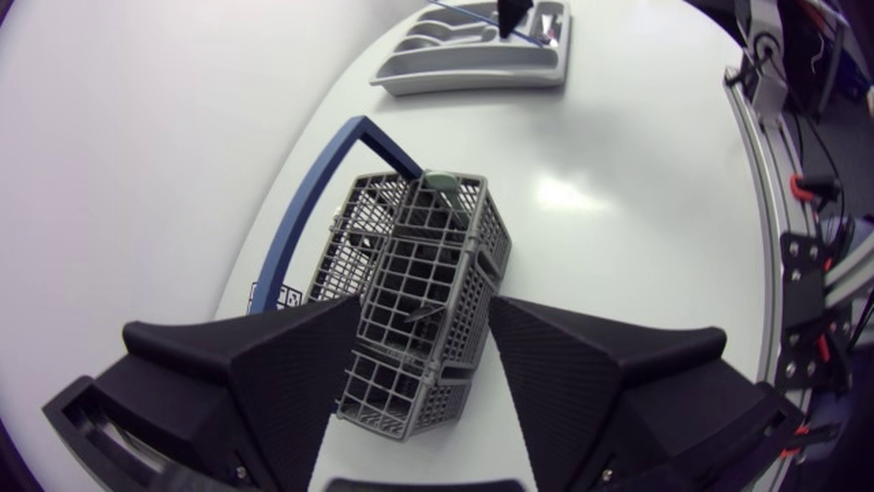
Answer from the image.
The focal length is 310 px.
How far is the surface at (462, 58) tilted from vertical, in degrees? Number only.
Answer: 6
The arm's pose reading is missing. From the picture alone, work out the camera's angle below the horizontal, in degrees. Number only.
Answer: 56
